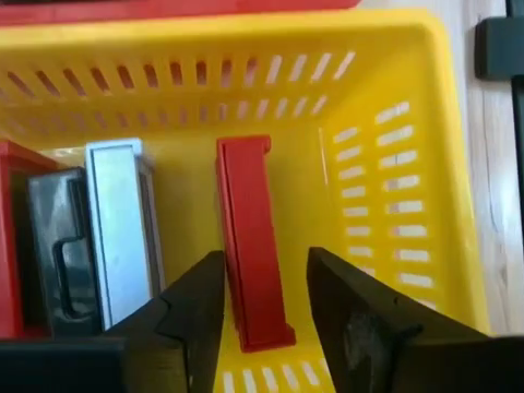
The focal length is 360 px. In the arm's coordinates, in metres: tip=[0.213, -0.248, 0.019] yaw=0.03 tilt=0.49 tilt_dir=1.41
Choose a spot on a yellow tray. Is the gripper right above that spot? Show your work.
Yellow tray: pixel (330, 81)
Spot straight below the gripper: (269, 261)
Error right in the image ~ 0.018 m
Error up in the image ~ 0.055 m
Image right, in the arm's axes = (cos(yaw), sin(yaw)) = (cos(0.03), sin(0.03)) = (1.000, 0.030)
Image up, in the arm's axes = (-sin(yaw), cos(yaw)) = (-0.030, 1.000)
Move = error right * image right + error up * image up = 0.018 * (1.000, 0.030) + 0.055 * (-0.030, 1.000) = (0.016, 0.056) m
New position = tip + move = (0.213, -0.248) + (0.016, 0.056) = (0.229, -0.192) m
Distance to move = sqrt(0.016**2 + 0.056**2) = 0.058 m
Lined up (within 0.02 m)? 0.058 >= 0.02, so no
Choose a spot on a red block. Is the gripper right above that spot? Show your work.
Red block: pixel (268, 333)
Spot straight below the gripper: (269, 261)
Error right in the image ~ -0.003 m
Error up in the image ~ -0.019 m
Image right, in the arm's axes = (cos(yaw), sin(yaw)) = (cos(0.03), sin(0.03)) = (1.000, 0.030)
Image up, in the arm's axes = (-sin(yaw), cos(yaw)) = (-0.030, 1.000)
Move = error right * image right + error up * image up = -0.003 * (1.000, 0.030) + (-0.019) * (-0.030, 1.000) = (-0.002, -0.019) m
New position = tip + move = (0.213, -0.248) + (-0.002, -0.019) = (0.211, -0.267) m
Distance to move = sqrt((-0.002)**2 + (-0.019)**2) = 0.019 m
Lined up (within 0.02 m)? 0.019 < 0.02, so yes
